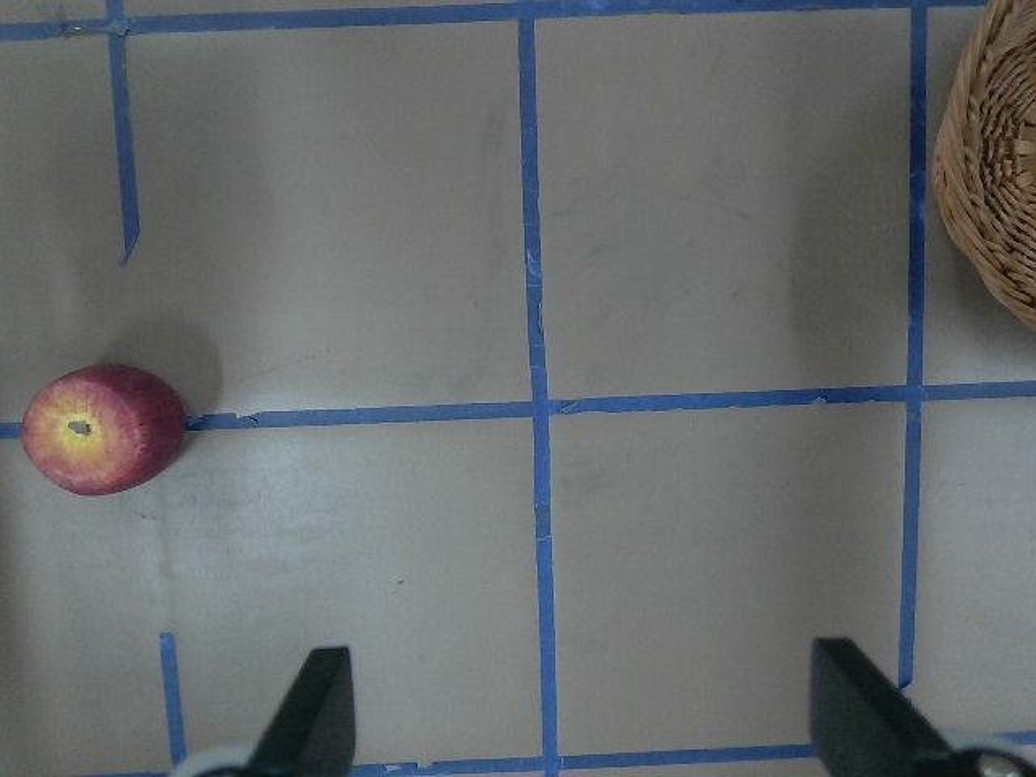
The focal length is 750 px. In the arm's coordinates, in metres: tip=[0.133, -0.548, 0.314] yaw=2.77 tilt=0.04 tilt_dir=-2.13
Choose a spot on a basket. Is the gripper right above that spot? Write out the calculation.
Basket: pixel (1006, 219)
Where the gripper would land: (539, 453)
Gap right in the picture ≈ 0.282 m
Gap up in the picture ≈ 0.141 m
Picture right, in the arm's axes = (cos(yaw), sin(yaw)) = (cos(2.77), sin(2.77)) = (-0.932, 0.363)
Picture up, in the arm's axes = (-sin(yaw), cos(yaw)) = (-0.363, -0.932)
Move = gap right × picture right + gap up × picture up = 0.282 × (-0.932, 0.363) + 0.141 × (-0.363, -0.932) = (-0.314, -0.029) m
Target = tip + move = (0.133, -0.548) + (-0.314, -0.029) = (-0.181, -0.577) m
Length of the move = √((-0.314)² + (-0.029)²) = 0.315 m
Lined up (within 0.02 m)? 0.315 ≥ 0.02, so no
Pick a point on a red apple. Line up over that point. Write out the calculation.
Red apple: pixel (102, 429)
Where the gripper would land: (539, 453)
Gap right in the picture ≈ -0.239 m
Gap up in the picture ≈ 0.026 m
Picture right, in the arm's axes = (cos(yaw), sin(yaw)) = (cos(2.77), sin(2.77)) = (-0.932, 0.363)
Picture up, in the arm's axes = (-sin(yaw), cos(yaw)) = (-0.363, -0.932)
Move = gap right × picture right + gap up × picture up = -0.239 × (-0.932, 0.363) + 0.026 × (-0.363, -0.932) = (0.213, -0.111) m
Target = tip + move = (0.133, -0.548) + (0.213, -0.111) = (0.346, -0.659) m
Length of the move = √(0.213² + (-0.111)²) = 0.240 m
Lined up already (within 0.02 m)? 0.240 ≥ 0.02, so no
